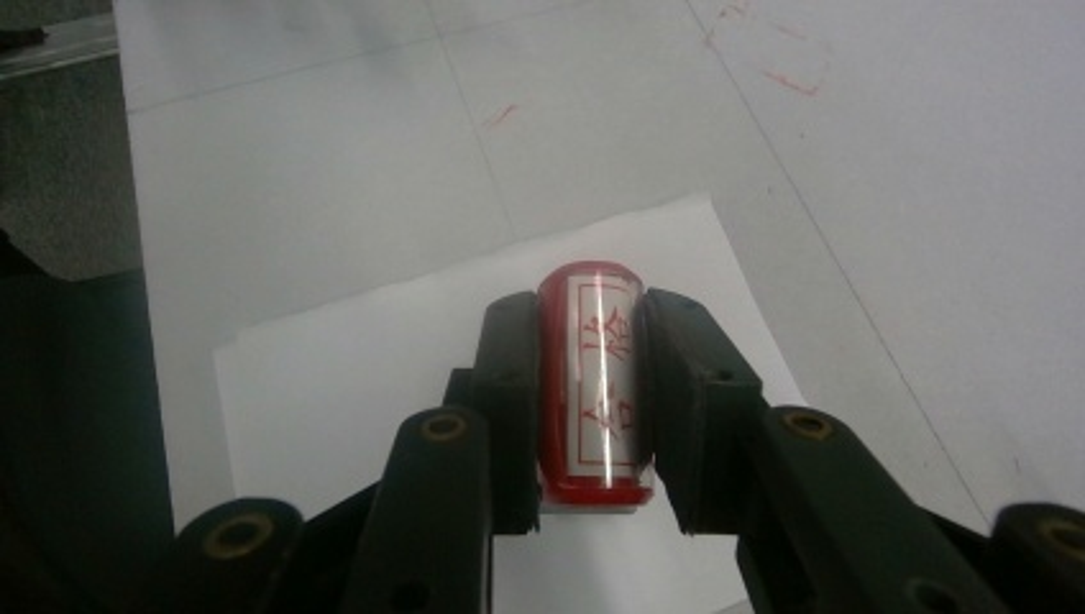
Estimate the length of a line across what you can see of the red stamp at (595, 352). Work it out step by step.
True span ≈ 4.4 cm
Edge pixels: (594, 261), (597, 507)
Span in pixels = √((597 − 594)² + (507 − 261)²) = 246 px
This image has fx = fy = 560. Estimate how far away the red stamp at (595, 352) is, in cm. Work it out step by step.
Distance = focal length × true span ÷ span in pixels = 560 × 4.4 ÷ 246 = 10.0 cm
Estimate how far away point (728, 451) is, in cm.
7.5
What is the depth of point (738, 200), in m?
0.178
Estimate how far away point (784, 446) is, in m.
0.066
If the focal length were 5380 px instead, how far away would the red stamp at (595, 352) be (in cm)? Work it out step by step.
Distance = focal length × true span ÷ span in pixels = 5380 × 4.4 ÷ 246 = 96.2 cm
